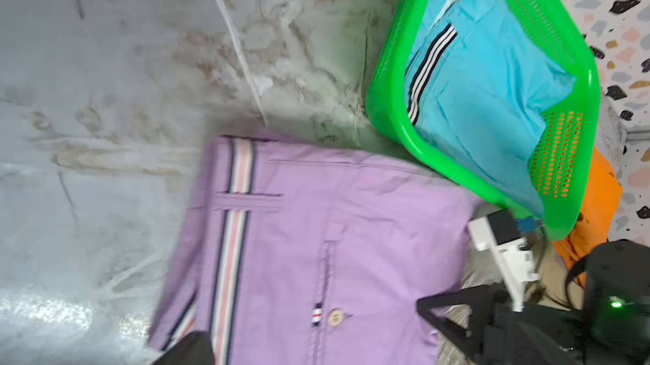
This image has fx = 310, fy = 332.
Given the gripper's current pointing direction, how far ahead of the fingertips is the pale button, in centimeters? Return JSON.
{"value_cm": 13.4}
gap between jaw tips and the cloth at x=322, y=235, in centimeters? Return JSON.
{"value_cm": 18.2}
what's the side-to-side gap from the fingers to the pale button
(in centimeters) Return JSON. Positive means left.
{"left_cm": 2.6}
